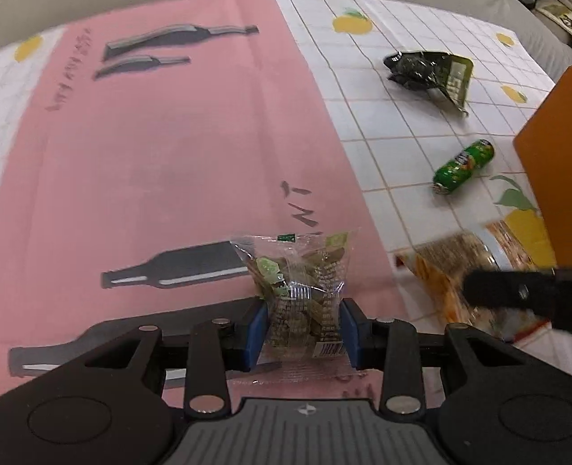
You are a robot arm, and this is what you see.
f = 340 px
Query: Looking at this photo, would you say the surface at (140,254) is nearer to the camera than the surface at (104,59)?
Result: Yes.
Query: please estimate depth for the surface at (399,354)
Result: 79 mm.
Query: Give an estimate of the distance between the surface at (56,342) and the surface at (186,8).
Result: 394 mm.
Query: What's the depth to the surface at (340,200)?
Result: 227 mm.
